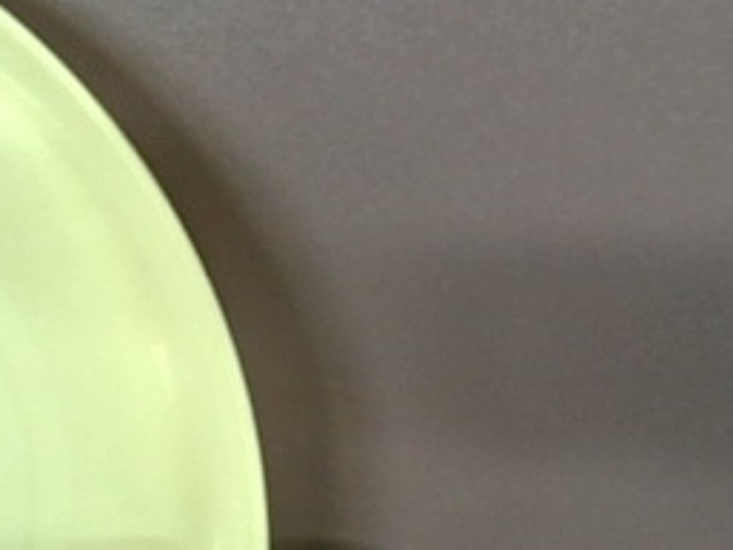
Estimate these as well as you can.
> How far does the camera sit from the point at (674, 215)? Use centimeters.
Roughly 14.9 cm.
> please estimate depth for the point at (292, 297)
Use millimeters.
The camera is 157 mm from the point at (292, 297).
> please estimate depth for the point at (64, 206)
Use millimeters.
Estimated at 158 mm.
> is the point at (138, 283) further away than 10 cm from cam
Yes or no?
yes
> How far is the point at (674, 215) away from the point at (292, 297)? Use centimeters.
About 5.4 cm, straight-line.
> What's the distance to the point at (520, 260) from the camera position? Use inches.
6.0 in or so.
